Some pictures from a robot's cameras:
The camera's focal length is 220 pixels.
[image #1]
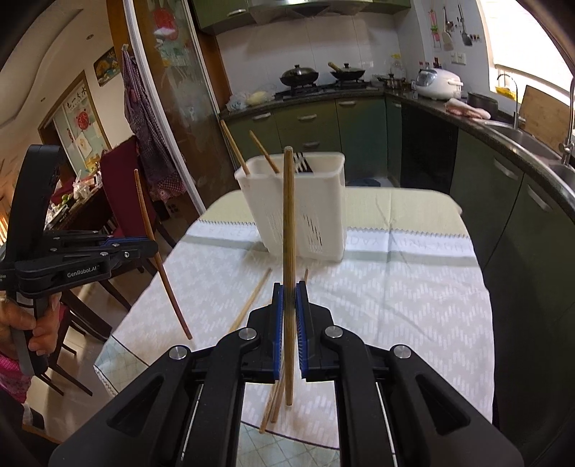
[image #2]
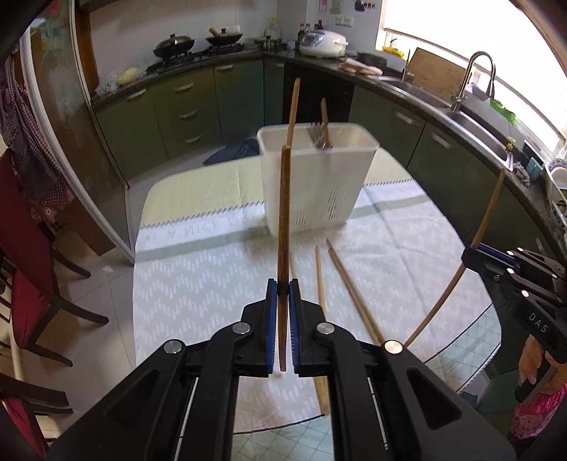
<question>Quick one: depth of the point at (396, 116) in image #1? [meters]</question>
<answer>Depth: 1.23 m.</answer>
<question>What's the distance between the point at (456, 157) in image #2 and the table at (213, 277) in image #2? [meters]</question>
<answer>0.89 m or so.</answer>
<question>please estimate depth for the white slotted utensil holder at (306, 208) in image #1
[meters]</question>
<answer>Approximately 0.29 m.</answer>
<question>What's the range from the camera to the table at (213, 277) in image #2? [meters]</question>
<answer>It's 0.30 m away.</answer>
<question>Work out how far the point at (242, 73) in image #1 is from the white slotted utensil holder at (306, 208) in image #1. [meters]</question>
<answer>It's about 2.08 m.</answer>
